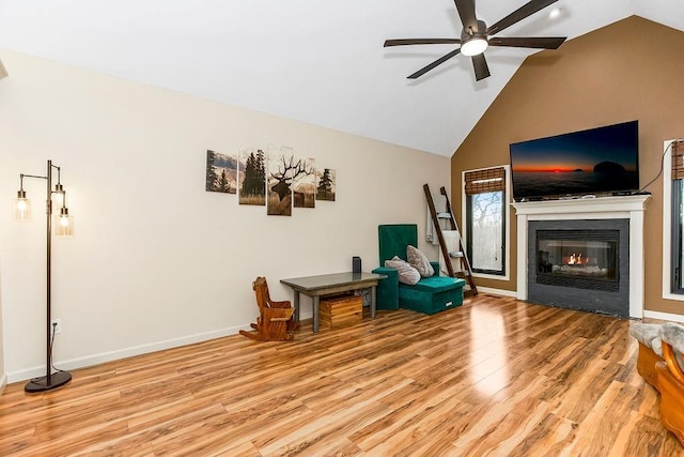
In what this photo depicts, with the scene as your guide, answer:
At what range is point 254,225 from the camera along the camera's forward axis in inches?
150

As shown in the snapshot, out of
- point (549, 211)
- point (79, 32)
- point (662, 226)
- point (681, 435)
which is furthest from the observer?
point (549, 211)

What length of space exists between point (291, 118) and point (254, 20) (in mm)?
1255

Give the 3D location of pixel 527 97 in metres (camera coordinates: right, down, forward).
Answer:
(3.07, -2.16, 5.30)

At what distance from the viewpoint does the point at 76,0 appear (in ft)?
7.96

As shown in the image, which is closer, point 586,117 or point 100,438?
point 100,438

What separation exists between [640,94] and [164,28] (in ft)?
18.9

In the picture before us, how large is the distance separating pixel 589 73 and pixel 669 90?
3.19 feet

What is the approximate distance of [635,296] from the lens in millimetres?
4215

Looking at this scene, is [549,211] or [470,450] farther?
[549,211]

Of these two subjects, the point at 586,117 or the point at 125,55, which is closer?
the point at 125,55

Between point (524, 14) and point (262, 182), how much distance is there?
9.83ft

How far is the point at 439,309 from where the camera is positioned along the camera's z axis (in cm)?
455

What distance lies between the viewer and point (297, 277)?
4188 millimetres

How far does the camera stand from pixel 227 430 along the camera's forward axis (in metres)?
1.95

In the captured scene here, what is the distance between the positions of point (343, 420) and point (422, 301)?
2706 mm

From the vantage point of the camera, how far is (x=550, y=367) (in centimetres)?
277

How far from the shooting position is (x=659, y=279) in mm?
4168

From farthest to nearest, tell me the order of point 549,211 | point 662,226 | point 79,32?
1. point 549,211
2. point 662,226
3. point 79,32

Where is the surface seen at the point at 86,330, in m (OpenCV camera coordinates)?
(-2.27, 0.90, 2.84)

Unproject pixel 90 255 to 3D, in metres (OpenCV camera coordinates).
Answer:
(-2.25, 0.24, 2.86)

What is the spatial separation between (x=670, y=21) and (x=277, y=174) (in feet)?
17.2

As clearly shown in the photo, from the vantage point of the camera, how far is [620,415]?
80.8 inches
